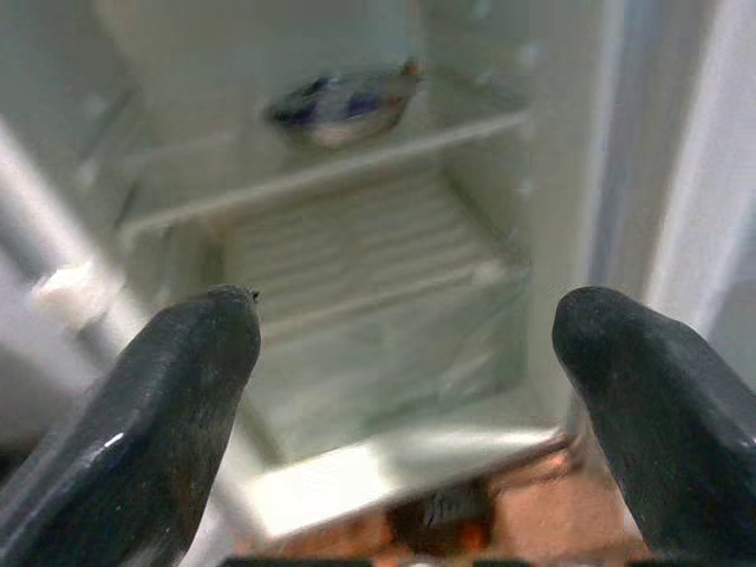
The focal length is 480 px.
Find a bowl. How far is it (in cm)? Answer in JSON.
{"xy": [344, 103], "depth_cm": 44.3}
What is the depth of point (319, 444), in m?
0.638
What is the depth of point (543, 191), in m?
0.454
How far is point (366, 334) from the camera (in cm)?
53.7
